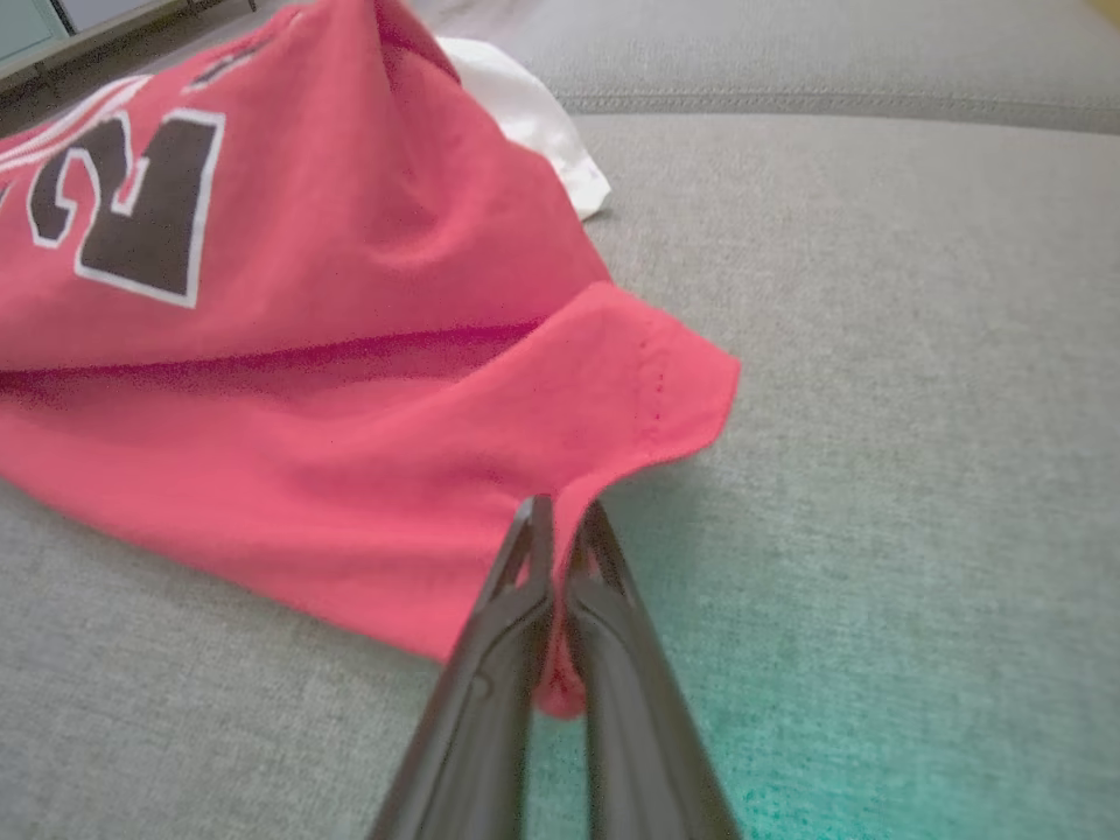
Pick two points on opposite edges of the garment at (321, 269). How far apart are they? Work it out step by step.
Actual size ~ 13.9 cm
Opposite edges: (64, 511), (487, 114)
Apparent size = sqrt((487 - 64)**2 + (511 - 114)**2) = 580 px
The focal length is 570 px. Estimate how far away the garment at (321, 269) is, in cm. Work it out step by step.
Depth = focal length * actual size / apparent size = 570 * 13.9 / 580 = 13.7 cm
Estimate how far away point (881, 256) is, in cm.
17.9
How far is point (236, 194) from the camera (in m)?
0.126
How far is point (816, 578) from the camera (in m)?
0.116
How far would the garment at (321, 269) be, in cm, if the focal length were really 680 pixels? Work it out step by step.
Depth = focal length * actual size / apparent size = 680 * 13.9 / 580 = 16.3 cm
